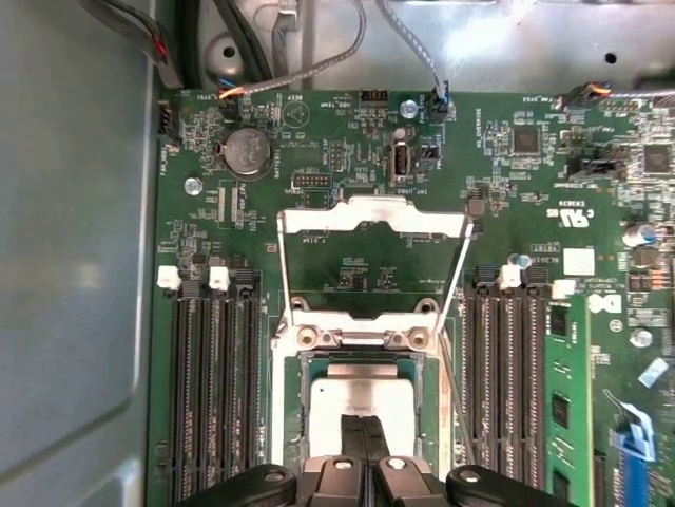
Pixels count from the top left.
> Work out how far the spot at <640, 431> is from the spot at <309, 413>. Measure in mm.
132 mm.
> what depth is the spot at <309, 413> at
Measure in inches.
6.7 in.
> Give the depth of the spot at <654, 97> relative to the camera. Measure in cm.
18.4 cm.
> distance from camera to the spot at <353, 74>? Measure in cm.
20.0 cm.
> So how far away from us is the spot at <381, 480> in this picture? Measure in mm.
105 mm.
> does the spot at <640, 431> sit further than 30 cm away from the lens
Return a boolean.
False
